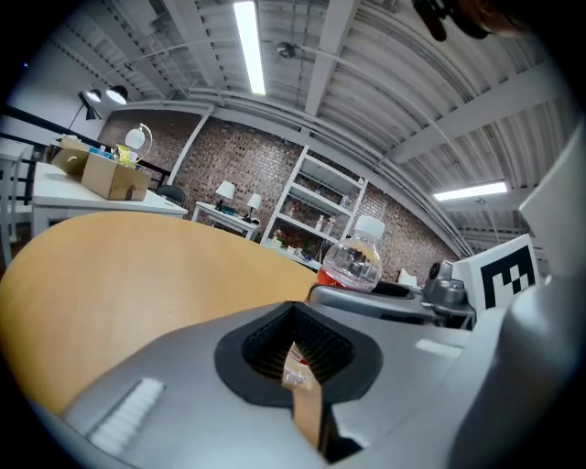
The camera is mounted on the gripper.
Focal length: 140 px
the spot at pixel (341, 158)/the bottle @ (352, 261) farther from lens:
spot at pixel (341, 158)
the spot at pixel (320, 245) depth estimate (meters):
2.38
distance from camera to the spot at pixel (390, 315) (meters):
0.08
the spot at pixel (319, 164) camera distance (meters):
1.66
